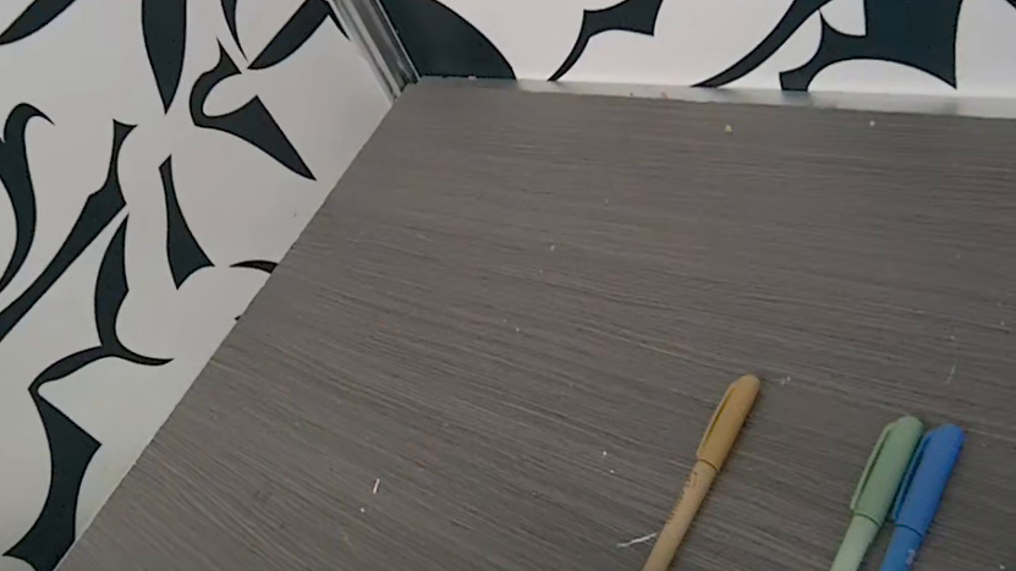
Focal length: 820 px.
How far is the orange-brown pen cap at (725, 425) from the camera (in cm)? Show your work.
Physical size ~ 5.6 cm
Edge pixels: (708, 462), (751, 374)
Size in the image = sqrt((751 - 708)**2 + (462 - 374)**2) = 98 px
Depth = focal length * physical size / size in the image = 820 * 5.6 / 98 = 46.9 cm
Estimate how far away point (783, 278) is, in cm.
52.3
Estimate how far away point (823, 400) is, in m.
0.463
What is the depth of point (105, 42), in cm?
69.9
